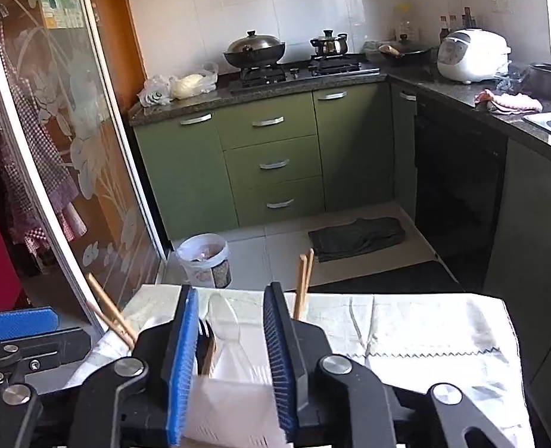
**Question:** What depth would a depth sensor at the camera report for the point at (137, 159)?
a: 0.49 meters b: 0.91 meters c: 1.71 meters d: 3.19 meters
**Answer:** c

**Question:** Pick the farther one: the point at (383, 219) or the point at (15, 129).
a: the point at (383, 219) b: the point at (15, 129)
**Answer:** a

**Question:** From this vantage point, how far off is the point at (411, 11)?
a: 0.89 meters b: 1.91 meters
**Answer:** b

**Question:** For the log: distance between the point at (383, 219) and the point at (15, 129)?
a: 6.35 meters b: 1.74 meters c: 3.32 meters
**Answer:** b

